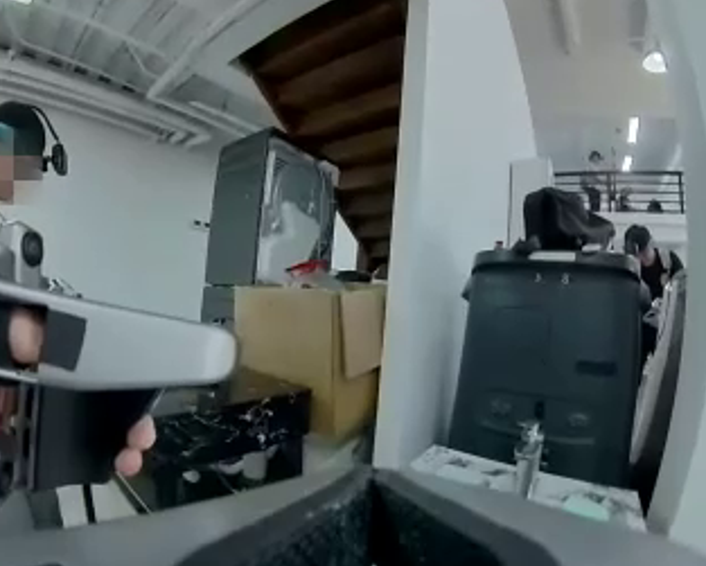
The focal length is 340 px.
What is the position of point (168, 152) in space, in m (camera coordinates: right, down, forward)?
(-1.772, -1.259, 3.001)

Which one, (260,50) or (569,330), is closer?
(569,330)

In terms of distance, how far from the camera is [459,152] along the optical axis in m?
1.354

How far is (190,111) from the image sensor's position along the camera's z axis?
2.574 m

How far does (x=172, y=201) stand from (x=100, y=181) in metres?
0.683

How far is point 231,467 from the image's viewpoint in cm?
133.5

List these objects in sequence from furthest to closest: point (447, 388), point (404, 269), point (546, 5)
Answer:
1. point (546, 5)
2. point (447, 388)
3. point (404, 269)

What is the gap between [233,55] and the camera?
1939 millimetres

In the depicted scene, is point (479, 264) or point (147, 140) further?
point (147, 140)

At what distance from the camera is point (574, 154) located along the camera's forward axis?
513.3cm

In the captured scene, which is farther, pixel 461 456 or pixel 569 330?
pixel 569 330

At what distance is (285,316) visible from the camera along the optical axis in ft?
3.575

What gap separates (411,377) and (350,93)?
6.403 feet

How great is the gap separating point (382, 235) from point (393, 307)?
6.497 feet

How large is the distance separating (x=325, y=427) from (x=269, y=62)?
2.233 meters

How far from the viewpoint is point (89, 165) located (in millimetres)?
2457

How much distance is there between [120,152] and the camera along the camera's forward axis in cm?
266.6

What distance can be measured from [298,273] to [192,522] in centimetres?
136.9

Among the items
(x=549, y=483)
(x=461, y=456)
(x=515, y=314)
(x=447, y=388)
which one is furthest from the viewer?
(x=447, y=388)

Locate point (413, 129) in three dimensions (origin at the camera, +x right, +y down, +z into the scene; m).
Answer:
(0.202, -0.530, 1.111)

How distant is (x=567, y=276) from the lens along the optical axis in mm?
858

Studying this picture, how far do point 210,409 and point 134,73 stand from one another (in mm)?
3008

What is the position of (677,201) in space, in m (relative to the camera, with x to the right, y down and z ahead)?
(5.407, -1.480, 4.254)
